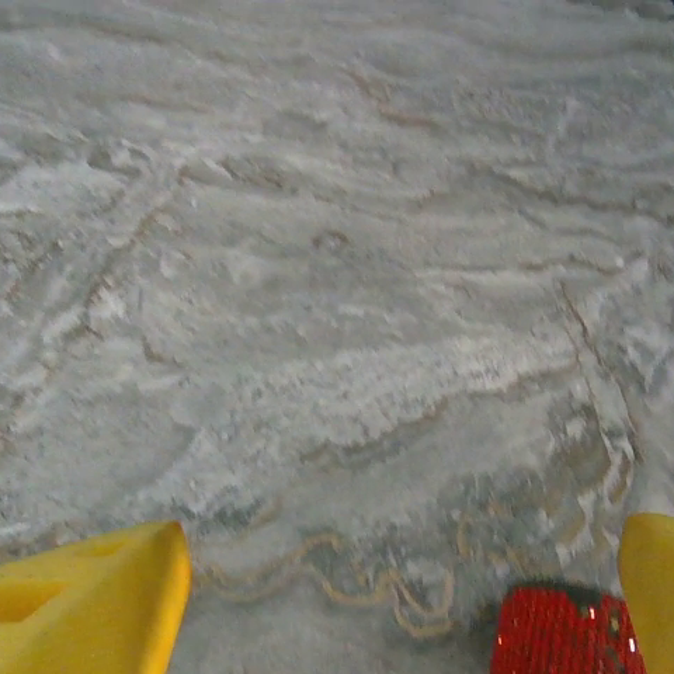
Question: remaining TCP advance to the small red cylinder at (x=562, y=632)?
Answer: 0.6 in

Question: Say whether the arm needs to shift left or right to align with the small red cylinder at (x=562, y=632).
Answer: Right

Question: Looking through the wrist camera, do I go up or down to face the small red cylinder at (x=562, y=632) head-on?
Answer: Down

